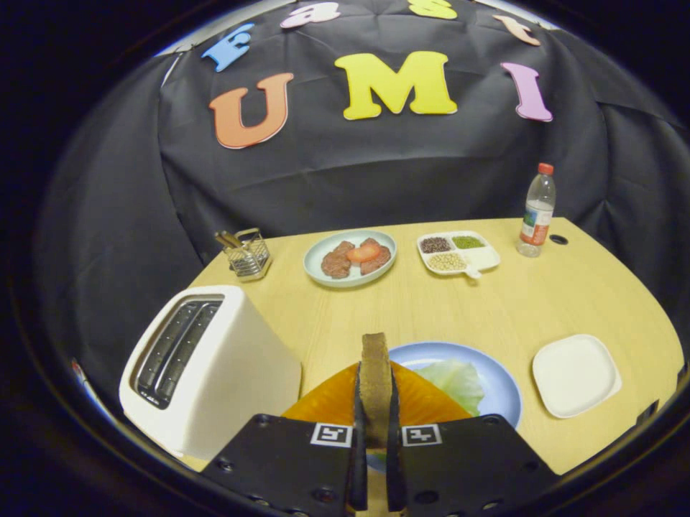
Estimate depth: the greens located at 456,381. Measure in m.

0.199

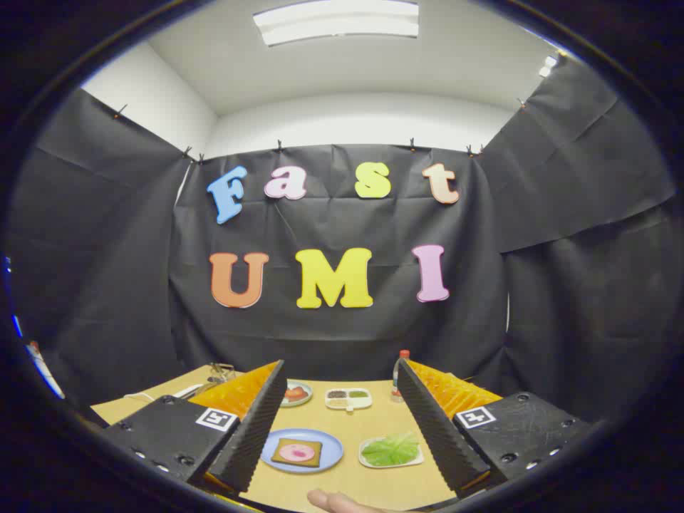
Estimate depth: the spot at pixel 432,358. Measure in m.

0.979

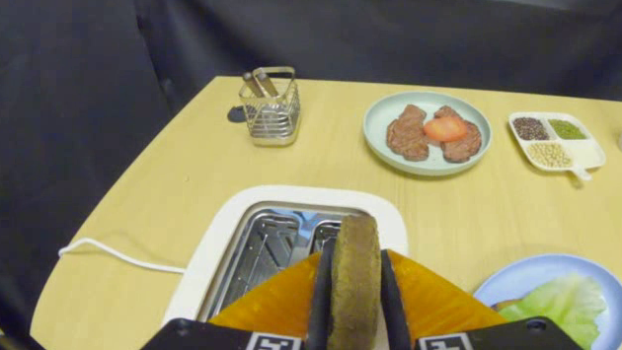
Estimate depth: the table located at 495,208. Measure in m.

0.354

